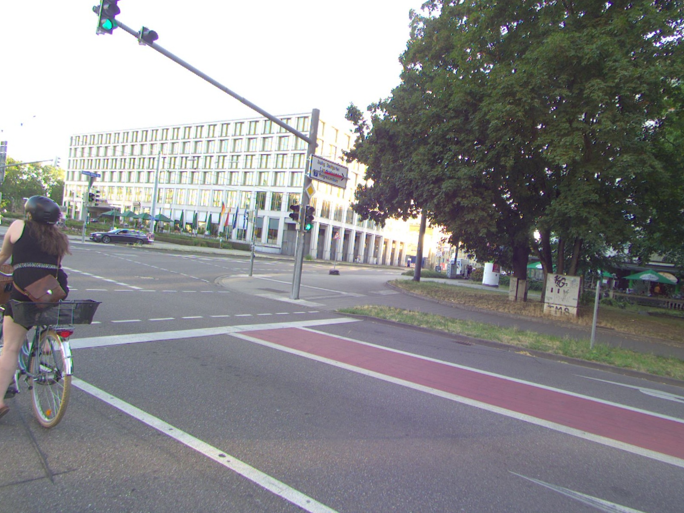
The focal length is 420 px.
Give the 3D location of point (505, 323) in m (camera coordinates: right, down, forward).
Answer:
(5.42, 2.15, 13.60)

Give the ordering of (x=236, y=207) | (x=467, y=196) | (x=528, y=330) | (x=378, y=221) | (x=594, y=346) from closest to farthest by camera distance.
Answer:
(x=594, y=346)
(x=528, y=330)
(x=467, y=196)
(x=378, y=221)
(x=236, y=207)

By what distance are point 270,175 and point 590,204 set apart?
65.7m

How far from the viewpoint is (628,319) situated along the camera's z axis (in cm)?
1533

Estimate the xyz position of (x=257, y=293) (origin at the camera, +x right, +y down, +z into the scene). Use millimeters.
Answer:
(-3067, 1303, 15573)

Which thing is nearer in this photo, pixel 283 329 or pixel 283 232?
pixel 283 329

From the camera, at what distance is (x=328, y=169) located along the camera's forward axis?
14885 millimetres

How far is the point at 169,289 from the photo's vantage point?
13.6m

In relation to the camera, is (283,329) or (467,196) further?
(467,196)

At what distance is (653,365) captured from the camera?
8402mm

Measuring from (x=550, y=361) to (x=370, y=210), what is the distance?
1159 centimetres

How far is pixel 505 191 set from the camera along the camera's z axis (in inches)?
607

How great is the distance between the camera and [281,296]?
1544 centimetres

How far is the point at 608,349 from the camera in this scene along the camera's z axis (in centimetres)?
1006

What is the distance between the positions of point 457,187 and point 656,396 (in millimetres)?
8475

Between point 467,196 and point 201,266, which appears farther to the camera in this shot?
point 201,266

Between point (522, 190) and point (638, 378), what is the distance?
7.39m

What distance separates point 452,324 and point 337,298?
524 centimetres

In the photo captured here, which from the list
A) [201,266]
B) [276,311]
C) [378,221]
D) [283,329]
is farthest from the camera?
[201,266]

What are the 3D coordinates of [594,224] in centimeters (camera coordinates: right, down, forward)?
(720, -88, 1162)

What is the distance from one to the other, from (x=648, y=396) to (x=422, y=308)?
9.21 m

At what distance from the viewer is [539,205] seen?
15.8m

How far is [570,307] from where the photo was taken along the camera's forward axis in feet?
49.2
